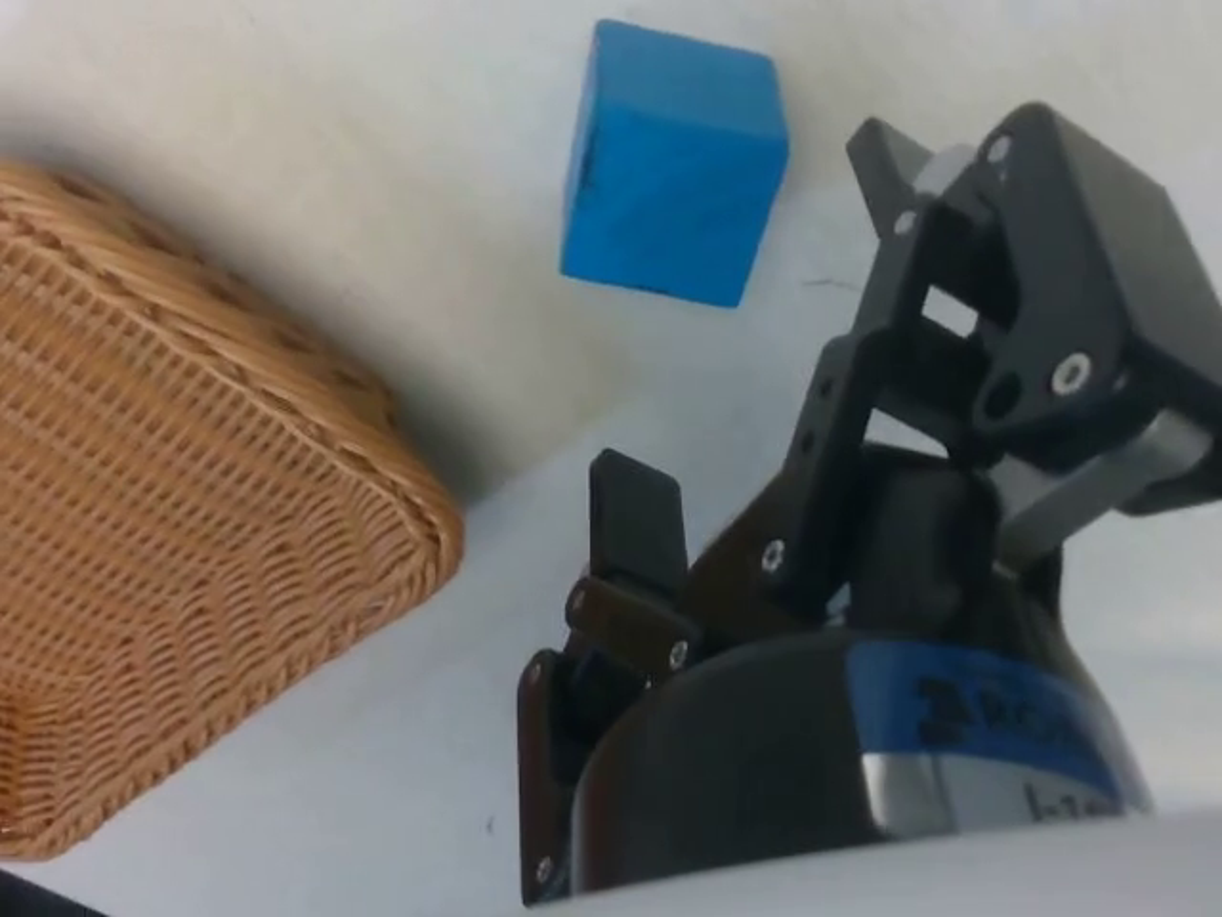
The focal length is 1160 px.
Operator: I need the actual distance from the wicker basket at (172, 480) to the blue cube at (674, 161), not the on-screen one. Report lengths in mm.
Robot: I'd say 218 mm.
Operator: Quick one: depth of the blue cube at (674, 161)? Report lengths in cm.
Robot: Estimated at 28.0 cm.
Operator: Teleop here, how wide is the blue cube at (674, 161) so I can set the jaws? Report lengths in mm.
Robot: Best guess: 51 mm.
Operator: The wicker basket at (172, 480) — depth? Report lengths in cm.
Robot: It's 40.0 cm away.
